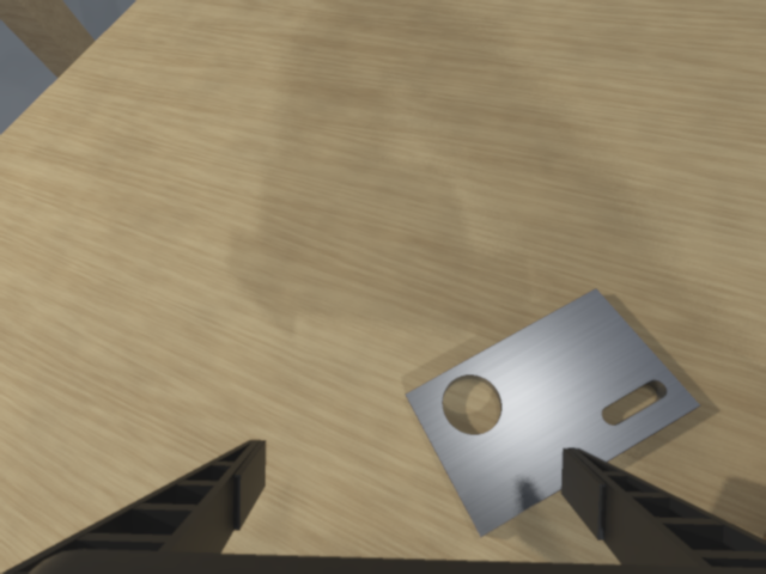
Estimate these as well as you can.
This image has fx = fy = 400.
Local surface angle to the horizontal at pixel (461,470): 0°
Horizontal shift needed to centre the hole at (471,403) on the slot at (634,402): 0.073 meters
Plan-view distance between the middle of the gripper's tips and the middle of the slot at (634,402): 0.102 meters
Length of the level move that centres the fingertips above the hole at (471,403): 0.039 meters
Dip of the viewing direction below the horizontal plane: 63°
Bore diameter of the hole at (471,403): 0.029 meters
